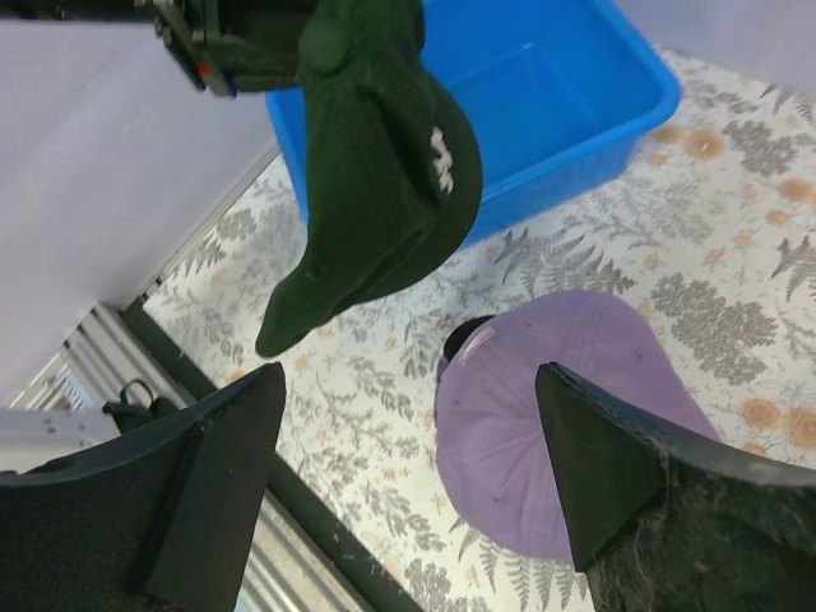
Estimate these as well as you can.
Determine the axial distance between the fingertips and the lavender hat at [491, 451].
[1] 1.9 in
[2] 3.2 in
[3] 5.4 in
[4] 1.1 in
[1]
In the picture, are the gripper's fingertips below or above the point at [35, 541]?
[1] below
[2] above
[2]
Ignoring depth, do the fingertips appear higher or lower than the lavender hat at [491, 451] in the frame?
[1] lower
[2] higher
[2]
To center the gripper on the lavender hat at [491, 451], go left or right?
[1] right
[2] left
[1]
